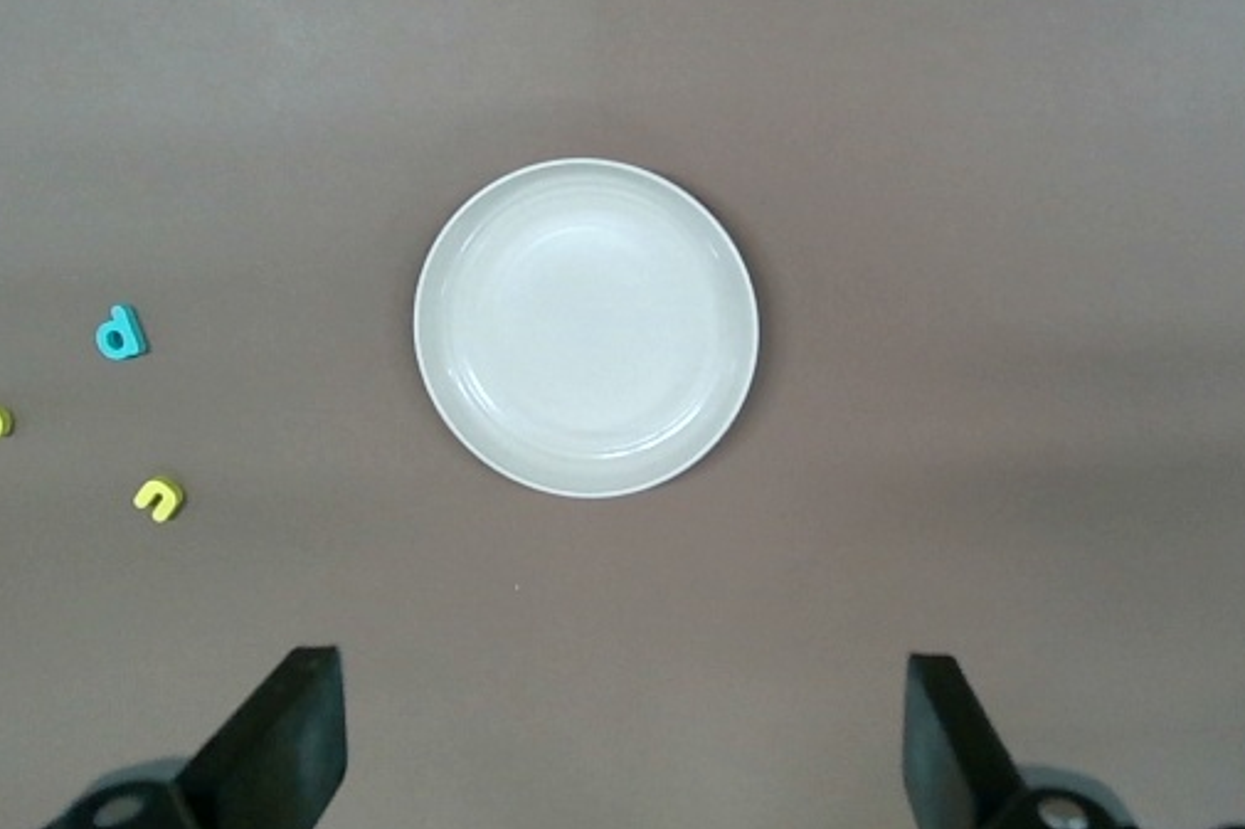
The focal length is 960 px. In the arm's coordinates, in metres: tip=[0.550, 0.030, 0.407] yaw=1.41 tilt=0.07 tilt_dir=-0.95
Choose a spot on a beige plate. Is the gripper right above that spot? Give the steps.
Beige plate: pixel (585, 331)
Going straight down, the gripper lands at: (705, 317)
Error right in the picture ≈ -0.070 m
Error up in the picture ≈ -0.009 m
Picture right, in the arm's axes = (cos(yaw), sin(yaw)) = (cos(1.41), sin(1.41)) = (0.160, 0.987)
Picture up, in the arm's axes = (-sin(yaw), cos(yaw)) = (-0.987, 0.160)
Move = error right × picture right + error up × picture up = -0.070 × (0.160, 0.987) + (-0.009) × (-0.987, 0.160) = (-0.002, -0.071) m
New position = tip + move = (0.550, 0.030) + (-0.002, -0.071) = (0.548, -0.041) m
Length of the move = √((-0.002)² + (-0.071)²) = 0.071 m
Lined up (within 0.02 m)? 0.071 ≥ 0.02, so no
